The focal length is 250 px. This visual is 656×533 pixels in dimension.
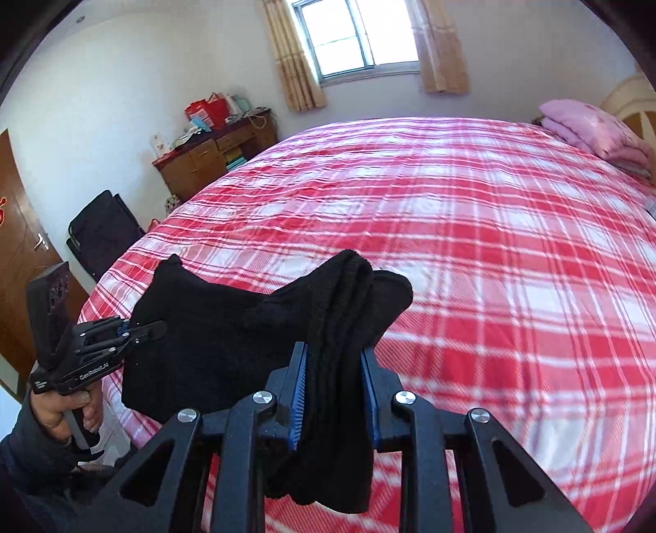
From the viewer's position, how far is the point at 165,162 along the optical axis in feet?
5.183

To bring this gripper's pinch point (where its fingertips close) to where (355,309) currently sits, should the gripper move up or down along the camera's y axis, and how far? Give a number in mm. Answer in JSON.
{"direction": "up", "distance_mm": 23}

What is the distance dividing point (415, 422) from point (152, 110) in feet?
8.370

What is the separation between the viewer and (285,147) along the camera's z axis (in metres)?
0.974

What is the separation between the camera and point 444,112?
1.469 m

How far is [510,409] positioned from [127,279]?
2.276ft

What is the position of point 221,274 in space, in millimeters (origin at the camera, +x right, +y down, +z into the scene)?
(-169, -11, 374)

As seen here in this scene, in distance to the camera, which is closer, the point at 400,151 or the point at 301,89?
the point at 400,151

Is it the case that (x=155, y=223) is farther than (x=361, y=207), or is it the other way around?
(x=155, y=223)

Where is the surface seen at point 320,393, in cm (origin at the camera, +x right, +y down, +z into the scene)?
(-0.4, 5.3, 11.2)

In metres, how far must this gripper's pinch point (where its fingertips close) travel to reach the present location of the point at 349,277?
0.041

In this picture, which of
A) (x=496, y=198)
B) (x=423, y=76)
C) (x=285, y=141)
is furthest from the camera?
(x=423, y=76)

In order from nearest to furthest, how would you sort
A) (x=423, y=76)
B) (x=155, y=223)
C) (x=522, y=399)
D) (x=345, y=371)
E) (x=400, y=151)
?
(x=345, y=371) → (x=522, y=399) → (x=400, y=151) → (x=423, y=76) → (x=155, y=223)

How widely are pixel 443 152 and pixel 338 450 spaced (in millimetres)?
682

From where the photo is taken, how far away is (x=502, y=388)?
0.158 m

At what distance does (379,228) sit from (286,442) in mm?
331

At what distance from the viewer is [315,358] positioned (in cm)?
11.4

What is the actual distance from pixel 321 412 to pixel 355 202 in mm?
390

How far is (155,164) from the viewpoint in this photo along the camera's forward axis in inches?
61.62

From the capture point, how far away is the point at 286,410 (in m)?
0.073

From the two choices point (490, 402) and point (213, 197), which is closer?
point (490, 402)

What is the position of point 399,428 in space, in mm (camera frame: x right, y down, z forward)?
(21, 45, 66)

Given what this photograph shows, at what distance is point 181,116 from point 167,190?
73.4 centimetres

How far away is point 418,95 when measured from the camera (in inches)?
58.09

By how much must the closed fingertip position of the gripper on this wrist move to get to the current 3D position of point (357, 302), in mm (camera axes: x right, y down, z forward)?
(13, -26, -1)

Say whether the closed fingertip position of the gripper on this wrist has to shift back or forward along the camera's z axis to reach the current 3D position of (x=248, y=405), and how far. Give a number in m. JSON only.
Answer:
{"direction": "back", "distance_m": 0.057}

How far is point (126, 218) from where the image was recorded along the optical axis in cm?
140.8
